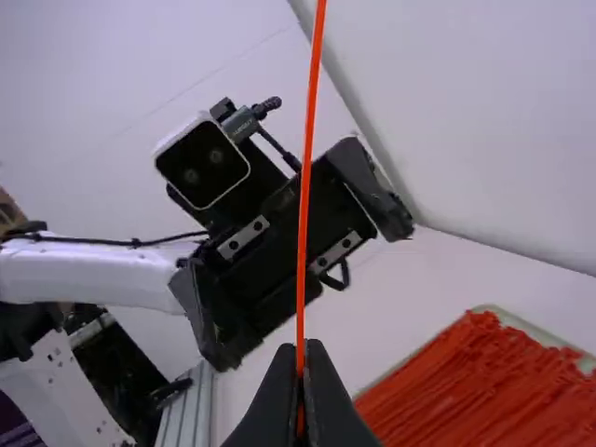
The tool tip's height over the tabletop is 36.4cm.
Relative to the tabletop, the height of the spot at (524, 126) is 23.8cm.
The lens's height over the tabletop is 41.6cm.
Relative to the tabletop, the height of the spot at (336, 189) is 36.8cm.
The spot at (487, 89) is 30.5cm above the tabletop.
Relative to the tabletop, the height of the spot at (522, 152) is 19.8cm.
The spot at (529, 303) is 0.0cm above the tabletop.
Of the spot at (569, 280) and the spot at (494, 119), the spot at (494, 119) is higher.
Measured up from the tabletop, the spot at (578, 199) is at 11.9cm.
